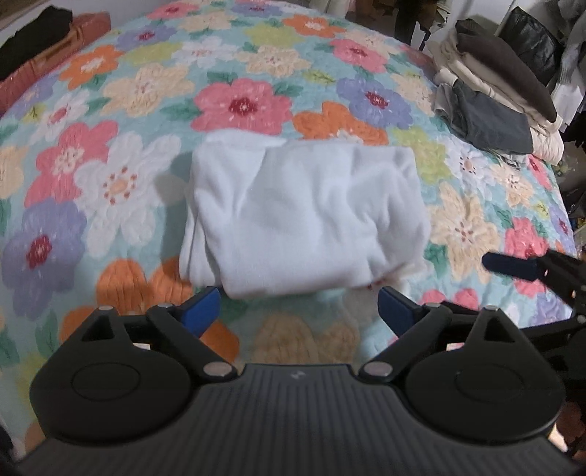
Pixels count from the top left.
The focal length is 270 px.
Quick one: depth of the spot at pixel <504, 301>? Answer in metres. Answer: 0.325m
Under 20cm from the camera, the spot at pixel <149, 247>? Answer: no
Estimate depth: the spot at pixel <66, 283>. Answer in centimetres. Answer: 22.4cm
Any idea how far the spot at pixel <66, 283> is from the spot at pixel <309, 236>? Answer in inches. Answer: 10.9in
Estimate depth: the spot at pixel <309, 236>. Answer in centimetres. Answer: 24.5cm
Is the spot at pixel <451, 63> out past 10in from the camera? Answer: yes
